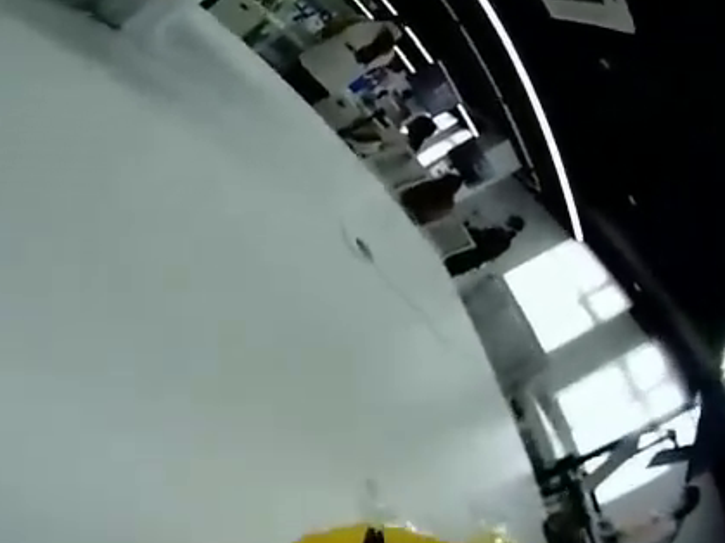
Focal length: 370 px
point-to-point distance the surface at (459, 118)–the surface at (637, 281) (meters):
3.76
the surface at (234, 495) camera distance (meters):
0.13
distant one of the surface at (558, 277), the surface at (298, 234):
surface at (558, 277)
